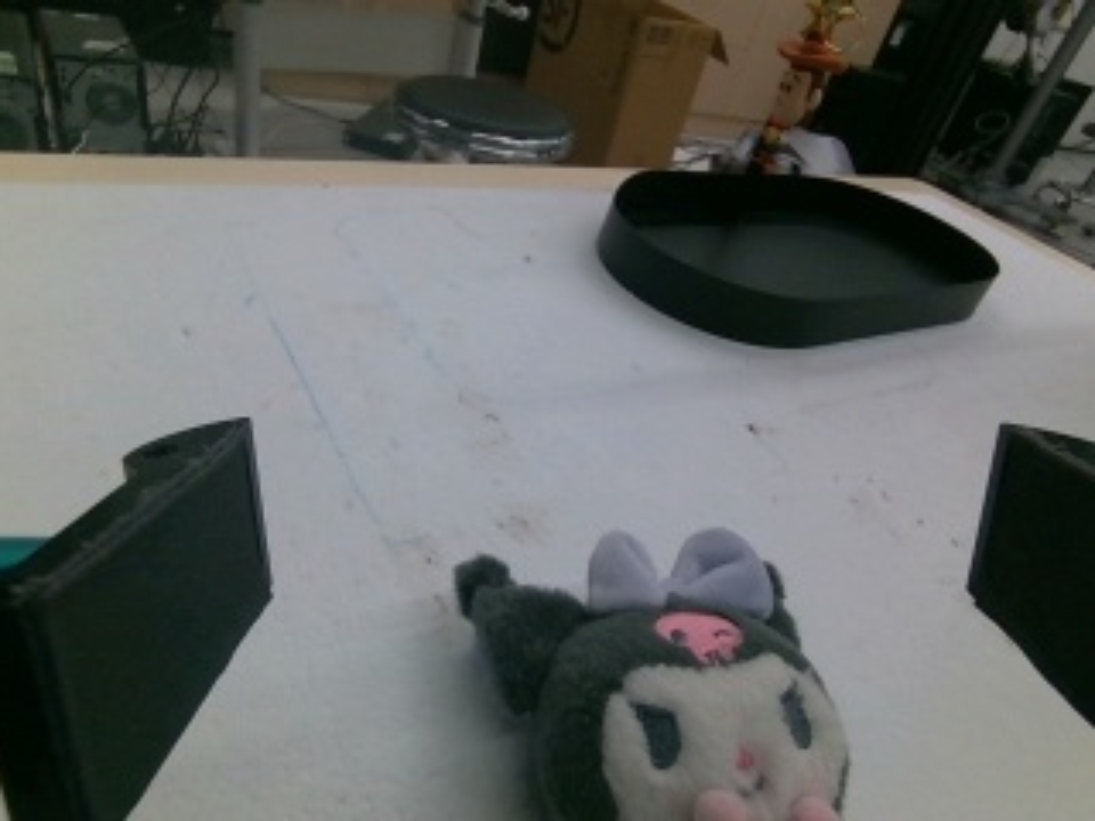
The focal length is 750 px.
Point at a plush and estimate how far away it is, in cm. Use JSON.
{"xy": [675, 696], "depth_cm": 14.6}
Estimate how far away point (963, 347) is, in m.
0.443
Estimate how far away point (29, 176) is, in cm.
38.0
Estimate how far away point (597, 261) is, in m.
0.420
